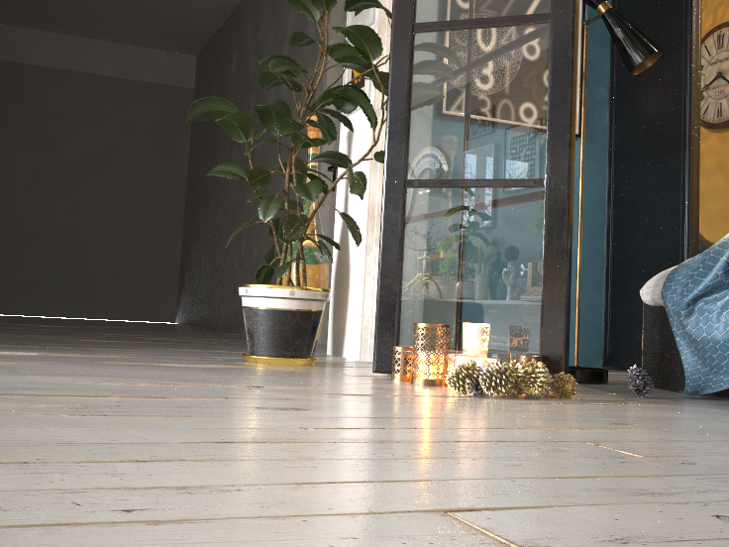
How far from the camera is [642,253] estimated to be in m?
4.25

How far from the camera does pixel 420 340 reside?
2.67 m

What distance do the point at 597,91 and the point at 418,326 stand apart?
7.68 feet

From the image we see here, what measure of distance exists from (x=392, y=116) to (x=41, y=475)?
2.19 metres

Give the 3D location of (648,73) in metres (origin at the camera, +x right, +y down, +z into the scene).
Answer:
(1.41, -0.99, 4.28)

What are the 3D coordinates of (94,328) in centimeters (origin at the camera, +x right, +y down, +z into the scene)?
(-192, 39, 629)

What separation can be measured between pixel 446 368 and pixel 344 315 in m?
1.32

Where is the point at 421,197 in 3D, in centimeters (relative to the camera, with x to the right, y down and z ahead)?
(19, -26, 298)

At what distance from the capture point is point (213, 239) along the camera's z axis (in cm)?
815

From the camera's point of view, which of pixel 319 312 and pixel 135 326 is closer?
pixel 319 312

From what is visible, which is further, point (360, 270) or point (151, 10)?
point (151, 10)

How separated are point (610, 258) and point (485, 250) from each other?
181 centimetres

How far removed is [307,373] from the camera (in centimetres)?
297

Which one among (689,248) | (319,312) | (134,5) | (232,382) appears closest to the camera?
(232,382)

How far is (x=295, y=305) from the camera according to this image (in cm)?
328

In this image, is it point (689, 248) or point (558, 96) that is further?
point (689, 248)

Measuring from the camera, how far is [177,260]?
966 centimetres

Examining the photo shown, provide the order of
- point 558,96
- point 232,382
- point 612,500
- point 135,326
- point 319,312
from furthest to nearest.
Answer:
point 135,326
point 319,312
point 558,96
point 232,382
point 612,500

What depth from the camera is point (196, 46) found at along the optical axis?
939 cm

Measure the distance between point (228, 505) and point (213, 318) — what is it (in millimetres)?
7070

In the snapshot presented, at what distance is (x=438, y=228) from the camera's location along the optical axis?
2949 millimetres

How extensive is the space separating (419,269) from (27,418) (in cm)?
167

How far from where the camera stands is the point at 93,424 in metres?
1.47
